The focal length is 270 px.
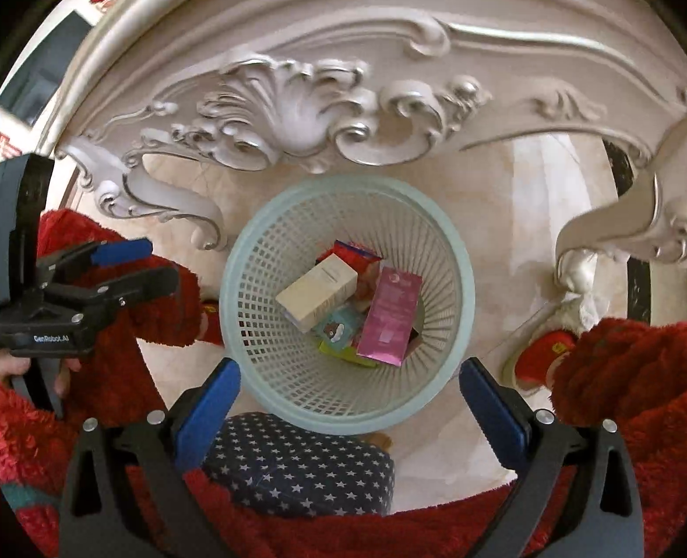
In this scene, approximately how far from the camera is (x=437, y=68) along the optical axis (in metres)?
0.107

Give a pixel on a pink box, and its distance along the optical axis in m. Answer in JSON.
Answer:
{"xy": [391, 318], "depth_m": 0.323}

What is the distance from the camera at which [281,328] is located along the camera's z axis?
0.343 meters

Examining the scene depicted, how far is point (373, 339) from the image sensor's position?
0.320m

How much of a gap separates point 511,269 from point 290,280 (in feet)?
1.202

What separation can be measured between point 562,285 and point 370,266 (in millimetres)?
328

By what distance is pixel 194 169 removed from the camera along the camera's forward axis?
0.679 m

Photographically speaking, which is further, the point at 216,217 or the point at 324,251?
the point at 216,217

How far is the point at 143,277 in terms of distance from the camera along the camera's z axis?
0.380 ft

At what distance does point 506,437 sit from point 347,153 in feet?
0.639

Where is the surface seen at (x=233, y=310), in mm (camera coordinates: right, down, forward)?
(-119, 34, 276)

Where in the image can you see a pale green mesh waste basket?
[468, 280]

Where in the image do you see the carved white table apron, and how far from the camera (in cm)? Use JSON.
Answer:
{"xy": [303, 113], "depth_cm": 15.2}

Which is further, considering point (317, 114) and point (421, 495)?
point (421, 495)

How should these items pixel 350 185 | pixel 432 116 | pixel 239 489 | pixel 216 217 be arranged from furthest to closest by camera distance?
pixel 216 217, pixel 350 185, pixel 239 489, pixel 432 116

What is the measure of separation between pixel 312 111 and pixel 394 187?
0.389ft

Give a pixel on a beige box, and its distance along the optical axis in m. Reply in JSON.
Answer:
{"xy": [318, 291], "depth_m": 0.331}

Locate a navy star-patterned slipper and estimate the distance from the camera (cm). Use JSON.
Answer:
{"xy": [299, 461], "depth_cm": 22.6}

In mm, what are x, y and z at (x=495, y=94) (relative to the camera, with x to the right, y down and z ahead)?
(89, -111, 114)

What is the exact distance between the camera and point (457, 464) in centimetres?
35.7

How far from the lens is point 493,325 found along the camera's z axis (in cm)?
39.4

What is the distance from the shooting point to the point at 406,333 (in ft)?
1.041
